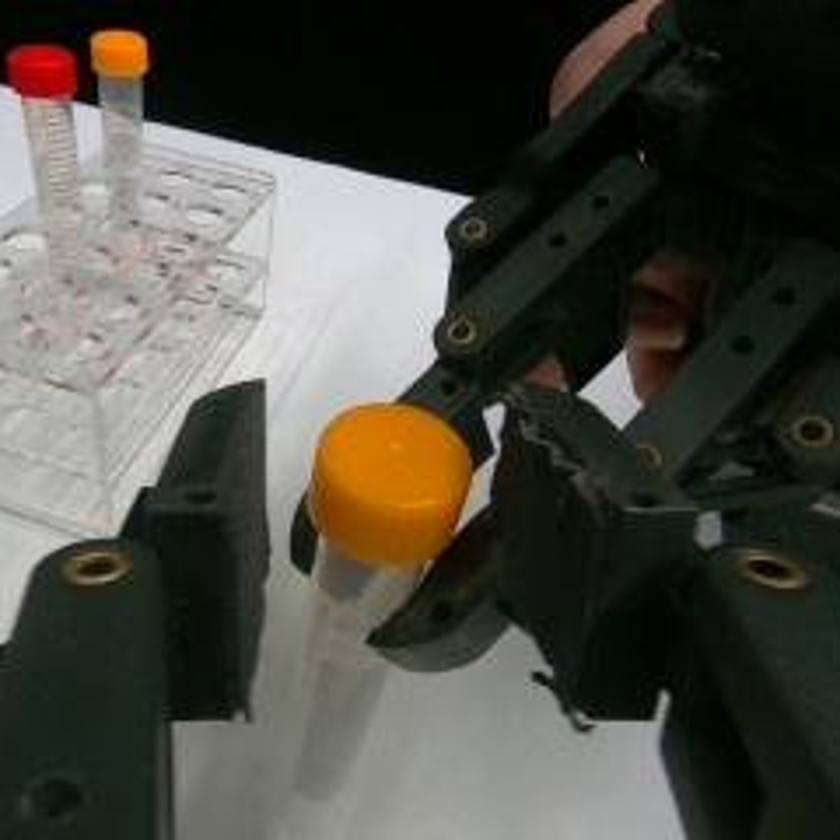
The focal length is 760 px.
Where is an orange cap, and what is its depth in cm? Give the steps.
Pixel: (390, 481)
Edge pixels: (364, 557), (412, 411)
Size in pixels = √((412 - 364)² + (557 - 411)²) = 154 px
Real size ≈ 2.1 cm
Distance = focal length × real size / size in pixels = 760 × 2.1 / 154 = 10.4 cm
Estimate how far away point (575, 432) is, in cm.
8.2
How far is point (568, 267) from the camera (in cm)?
13.3
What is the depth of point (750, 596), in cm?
6.4
